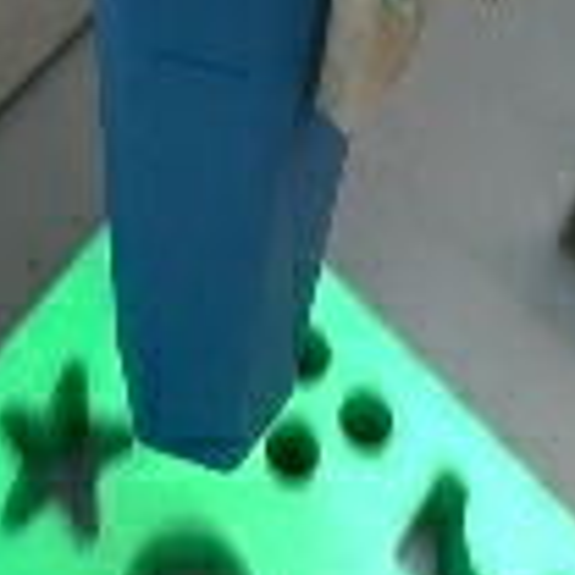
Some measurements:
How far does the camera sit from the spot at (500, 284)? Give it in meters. 0.451
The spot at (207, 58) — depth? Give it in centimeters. 13.0
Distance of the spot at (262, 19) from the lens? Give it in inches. 4.8
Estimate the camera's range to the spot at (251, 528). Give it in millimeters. 347
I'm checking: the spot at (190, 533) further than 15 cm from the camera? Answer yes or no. yes
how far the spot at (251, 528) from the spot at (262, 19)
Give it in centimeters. 24.4
